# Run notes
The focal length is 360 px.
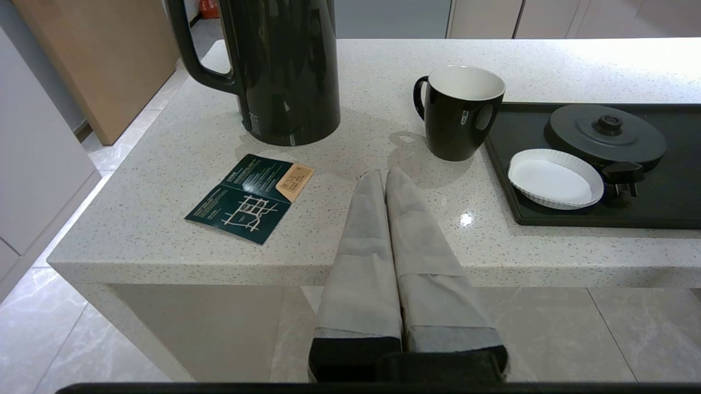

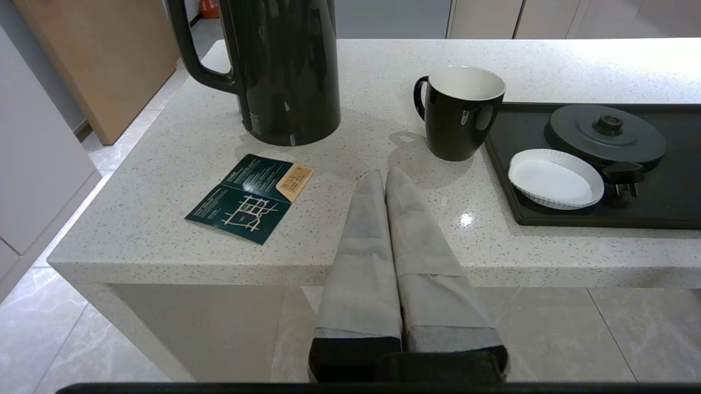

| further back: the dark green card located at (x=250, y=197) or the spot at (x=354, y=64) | the spot at (x=354, y=64) |
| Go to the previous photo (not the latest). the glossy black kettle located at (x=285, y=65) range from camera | 42.2 cm |
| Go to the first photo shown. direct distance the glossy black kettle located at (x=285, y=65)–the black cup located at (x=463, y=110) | 21.4 cm |
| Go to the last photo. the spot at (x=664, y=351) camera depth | 107.6 cm |
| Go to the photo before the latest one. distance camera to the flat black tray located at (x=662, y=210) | 39.6 cm |
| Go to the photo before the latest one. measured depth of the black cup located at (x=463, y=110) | 40.0 cm |
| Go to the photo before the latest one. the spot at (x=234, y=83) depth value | 44.8 cm |
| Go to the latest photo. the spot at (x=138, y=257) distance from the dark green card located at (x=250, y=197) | 12.9 cm |
